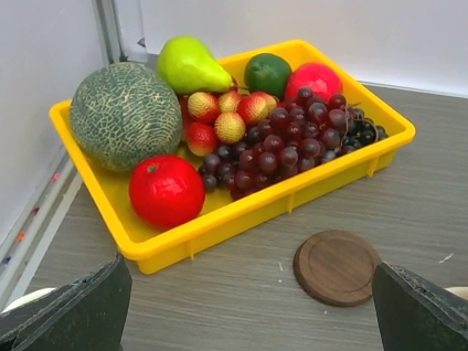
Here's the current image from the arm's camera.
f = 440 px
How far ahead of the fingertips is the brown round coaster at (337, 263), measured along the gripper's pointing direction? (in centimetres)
16.9

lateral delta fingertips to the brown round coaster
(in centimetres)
8.0 right

